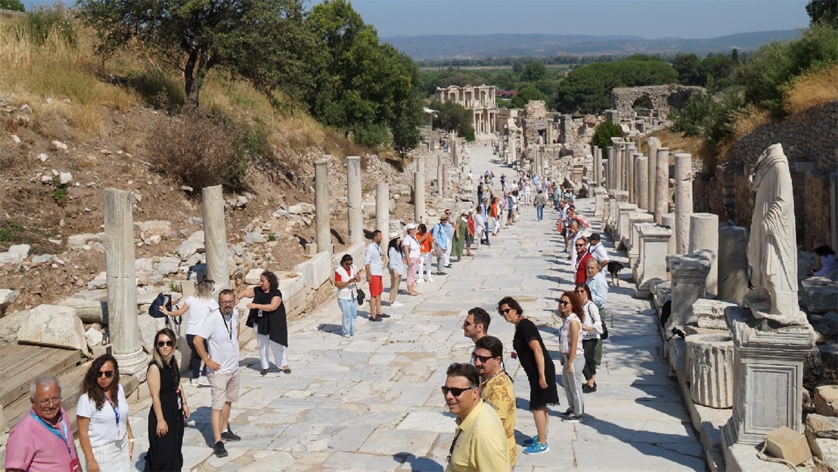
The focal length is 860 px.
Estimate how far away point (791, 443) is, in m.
6.422
